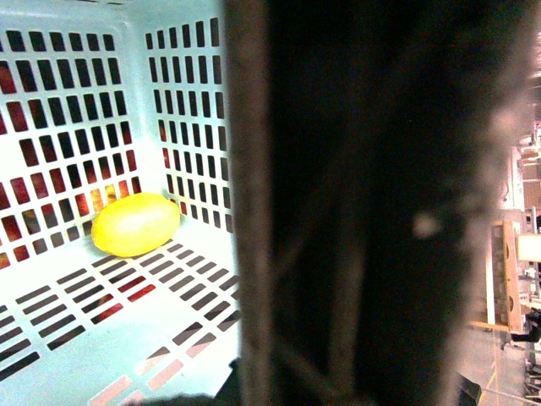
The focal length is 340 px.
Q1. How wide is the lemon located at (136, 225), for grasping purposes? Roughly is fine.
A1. 6 centimetres

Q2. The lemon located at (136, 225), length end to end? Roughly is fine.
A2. 8 centimetres

